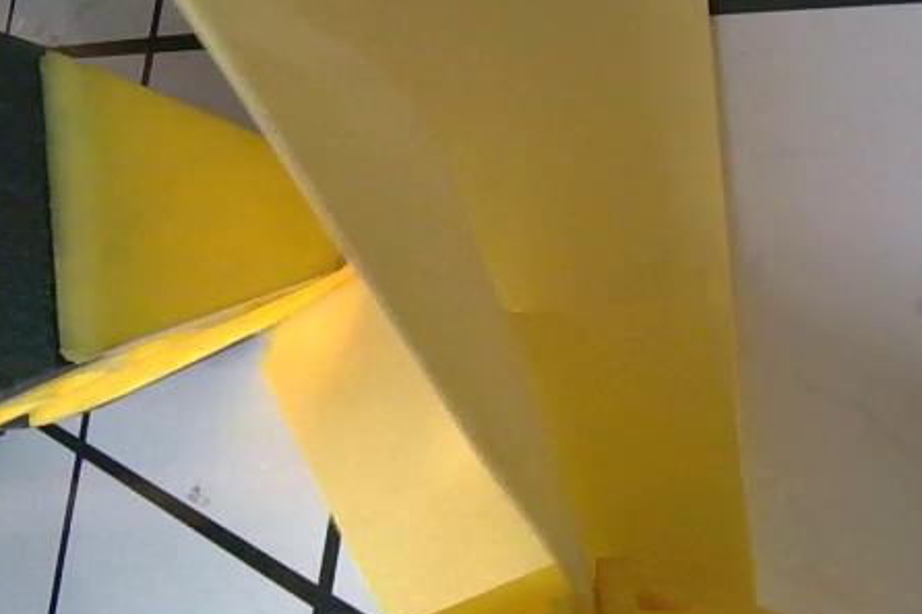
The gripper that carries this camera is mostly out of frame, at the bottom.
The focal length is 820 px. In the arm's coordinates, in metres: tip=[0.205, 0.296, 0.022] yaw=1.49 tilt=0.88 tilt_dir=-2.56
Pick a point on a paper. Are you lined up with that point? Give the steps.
Paper: at (513, 69)
Where the gripper would land, going straight down: (648, 591)
Offset right in the picture ≈ -0.009 m
Offset up in the picture ≈ 0.067 m
Picture right, in the arm's axes = (cos(yaw), sin(yaw)) = (cos(1.49), sin(1.49)) = (0.081, 0.997)
Picture up, in the arm's axes = (-sin(yaw), cos(yaw)) = (-0.997, 0.081)
Move = offset right × picture right + offset up × picture up = -0.009 × (0.081, 0.997) + 0.067 × (-0.997, 0.081) = (-0.068, -0.004) m
Target = tip + move = (0.205, 0.296) + (-0.068, -0.004) = (0.137, 0.292) m
Length of the move = √((-0.068)² + (-0.004)²) = 0.068 m
Lined up (within 0.02 m)? 0.068 ≥ 0.02, so no
